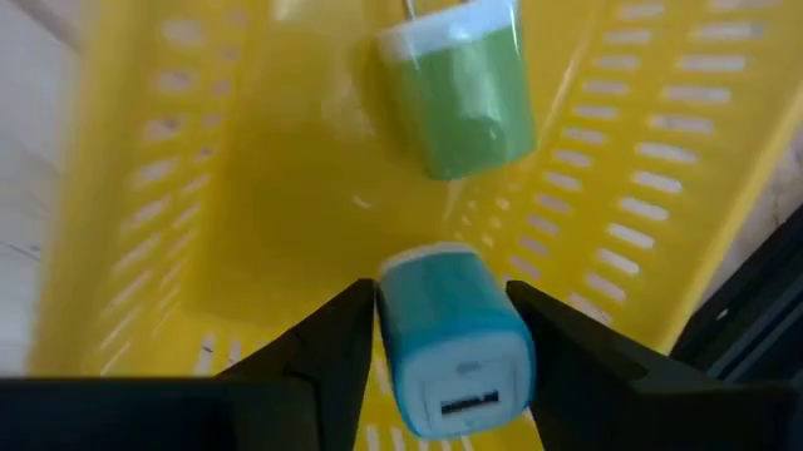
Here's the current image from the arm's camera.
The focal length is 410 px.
Operator: Looking at this shot, is the yellow basket at pixel (x=249, y=189) on the left side of the fingertips? Write 1 for yes and 0 for no.
Robot: 1
Operator: Does the distance from the fingertips to the port at pixel (x=456, y=406), in a straight line, come to at most 8 centimetres? Write 1 for yes and 0 for no.
Robot: 1
Operator: Compared with the yellow basket at pixel (x=249, y=189), is the port at pixel (x=456, y=406) down or up in the picture?
Robot: Down.
